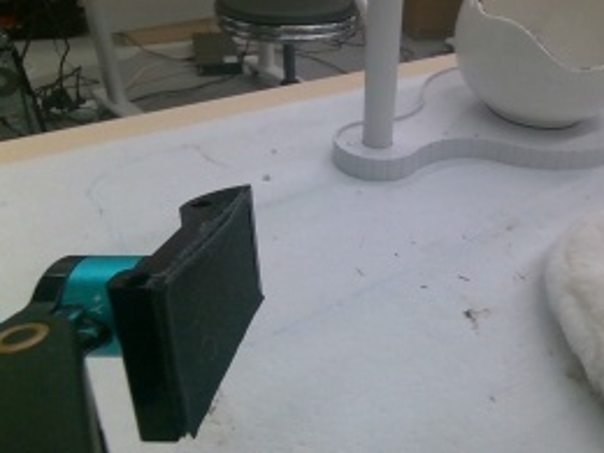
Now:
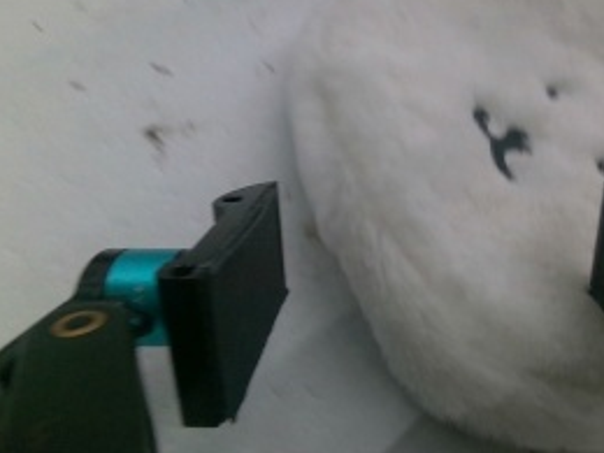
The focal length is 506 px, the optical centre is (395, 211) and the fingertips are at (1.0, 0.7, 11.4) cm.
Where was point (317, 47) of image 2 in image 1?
[564, 267]
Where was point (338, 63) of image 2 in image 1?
[581, 276]
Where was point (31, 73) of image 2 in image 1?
[400, 279]
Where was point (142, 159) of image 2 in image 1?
[467, 328]
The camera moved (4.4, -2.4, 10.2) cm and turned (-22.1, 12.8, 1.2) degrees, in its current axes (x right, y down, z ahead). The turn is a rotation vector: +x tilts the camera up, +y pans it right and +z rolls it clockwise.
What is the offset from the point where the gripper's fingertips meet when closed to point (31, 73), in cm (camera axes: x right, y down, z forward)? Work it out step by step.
Match in image 1: (400, 279)
Lens distortion: small
Without the rotation = (400, 279) rotated by (22.1, -12.8, -1.2) degrees = (282, 80)
Disparity in x = 282 − 31 = 251 px
Pixels from centre = 282 − 395 = -113 px
Depth = (focal length × move right − pixels from centre × move ahead) ÷ disparity = (506 × 4.4 − (-113) × 10.2) ÷ 251 = (2226.4 − (-1152.6)) ÷ 251 = 3379 ÷ 251 = 13.5 cm
Right of the camera = (x − centre x) × depth ÷ focal length = (31 − 395) × 13.5 ÷ 506 = -9.7 cm
Down from the camera = (y − centre y) × depth ÷ focal length = (73 − 211) × 13.5 ÷ 506 = -3.7 cm
Offset = (right, down, depth) − fingertips = (-9.7, -3.7, 13.5) − (1.0, 0.7, 11.4) = (-10.7, -4.4, 2.1) cm
Between the fingers? no
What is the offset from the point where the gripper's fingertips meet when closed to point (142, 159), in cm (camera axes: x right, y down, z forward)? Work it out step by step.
Match in image 1: (467, 328)
Lens distortion: small
Without the rotation = (467, 328) rotated by (22.1, -12.8, -1.2) degrees = (352, 129)
Disparity in x = 352 − 142 = 210 px
Pixels from centre = 352 − 395 = -43 px
Depth = (focal length × move right − pixels from centre × move ahead) ÷ disparity = (506 × 4.4 − (-43) × 10.2) ÷ 210 = (2226.4 − (-438.6)) ÷ 210 = 2665 ÷ 210 = 12.7 cm
Right of the camera = (x − centre x) × depth ÷ focal length = (142 − 395) × 12.7 ÷ 506 = -6.3 cm
Down from the camera = (y − centre y) × depth ÷ focal length = (159 − 211) × 12.7 ÷ 506 = -1.3 cm
Offset = (right, down, depth) − fingertips = (-6.3, -1.3, 12.7) − (1.0, 0.7, 11.4) = (-7.3, -2.0, 1.3) cm
Between the fingers? no
